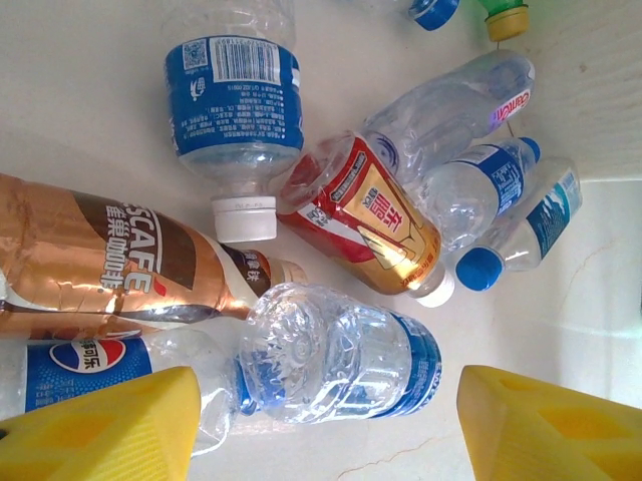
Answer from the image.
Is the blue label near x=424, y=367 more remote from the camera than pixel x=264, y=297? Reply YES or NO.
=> YES
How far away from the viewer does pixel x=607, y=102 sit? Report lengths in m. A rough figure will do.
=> approx. 0.30m
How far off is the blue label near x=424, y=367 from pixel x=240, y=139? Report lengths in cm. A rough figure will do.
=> approx. 16cm
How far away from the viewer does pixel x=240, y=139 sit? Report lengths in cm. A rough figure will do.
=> approx. 17cm
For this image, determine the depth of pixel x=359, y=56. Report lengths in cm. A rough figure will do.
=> approx. 27cm
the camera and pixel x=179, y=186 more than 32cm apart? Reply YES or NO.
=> NO
